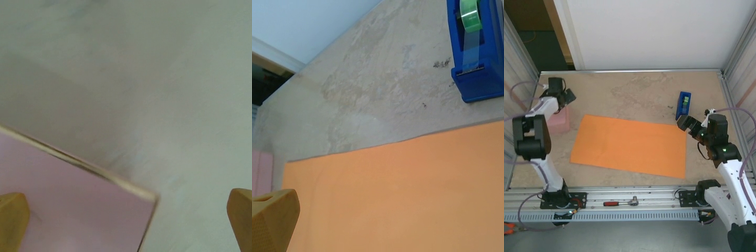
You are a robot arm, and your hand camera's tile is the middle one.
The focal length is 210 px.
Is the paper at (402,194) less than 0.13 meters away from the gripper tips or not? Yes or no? no
